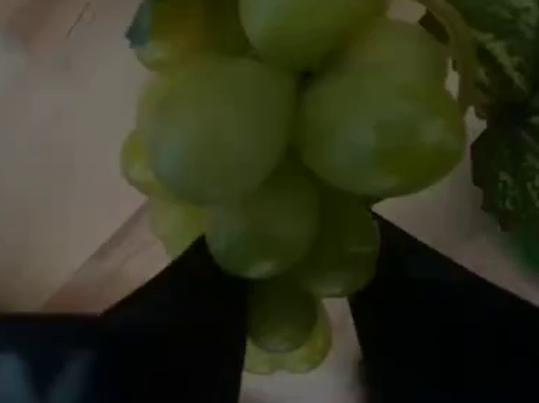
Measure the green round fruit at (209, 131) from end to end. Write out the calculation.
Actual size ≈ 2.4 cm
Edges: (140, 131), (289, 131)
Apparent size = 289 − 140 = 149 px
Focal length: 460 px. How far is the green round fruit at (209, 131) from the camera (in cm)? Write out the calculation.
Distance from the camera = focal length × actual size ÷ apparent size = 460 × 2.4 ÷ 149 = 7.4 cm
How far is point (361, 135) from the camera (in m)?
0.07
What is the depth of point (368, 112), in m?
0.07
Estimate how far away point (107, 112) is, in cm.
15.2
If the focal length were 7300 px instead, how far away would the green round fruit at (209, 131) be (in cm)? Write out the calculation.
Distance from the camera = focal length × actual size ÷ apparent size = 7300 × 2.4 ÷ 149 = 117.6 cm
